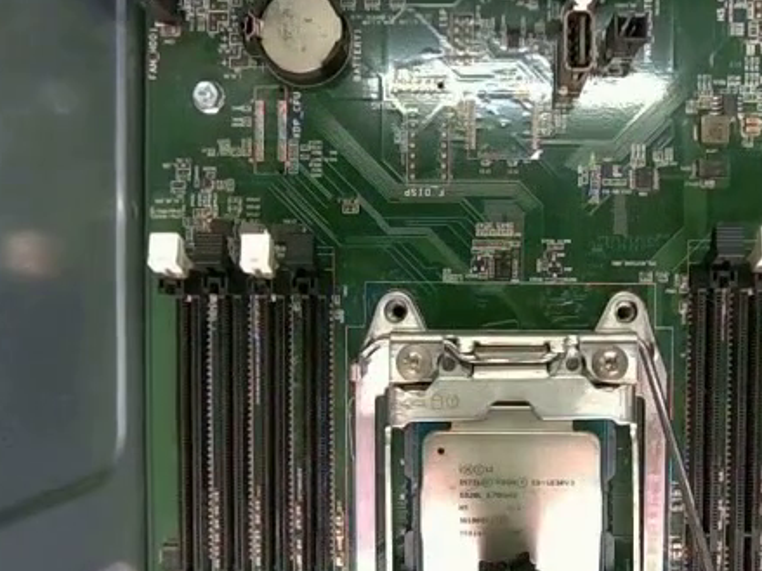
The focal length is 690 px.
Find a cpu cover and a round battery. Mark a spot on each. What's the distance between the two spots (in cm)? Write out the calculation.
Cpu cover: at (509, 389), depth: about 16.2 cm
Round battery: at (297, 33), depth: about 16.1 cm
Difference across the image: about 9.8 cm
Depth difference = 16.2 - 16.1 = 0.1 cm
Straight-line distance = sqrt(difference across the image^2 + depth difference^2) = sqrt(9.8^2 + 0.1^2) = 9.8 cm
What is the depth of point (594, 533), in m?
0.162
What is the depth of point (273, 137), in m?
0.168
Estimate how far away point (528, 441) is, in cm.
16.1
